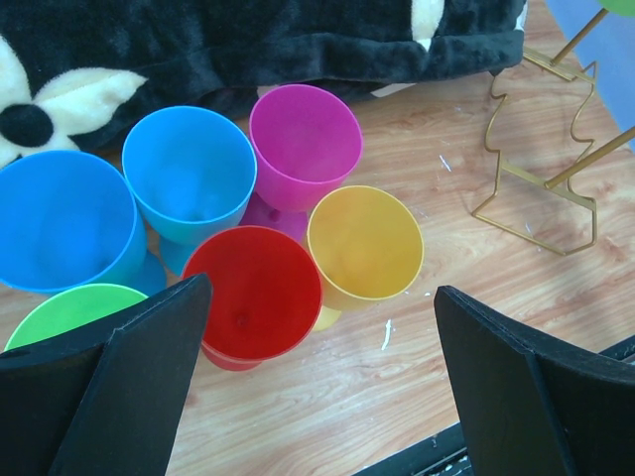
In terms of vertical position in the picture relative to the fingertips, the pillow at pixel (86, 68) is further up.
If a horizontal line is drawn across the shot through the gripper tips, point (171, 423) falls below it.
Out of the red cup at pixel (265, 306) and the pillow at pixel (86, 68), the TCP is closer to the red cup.
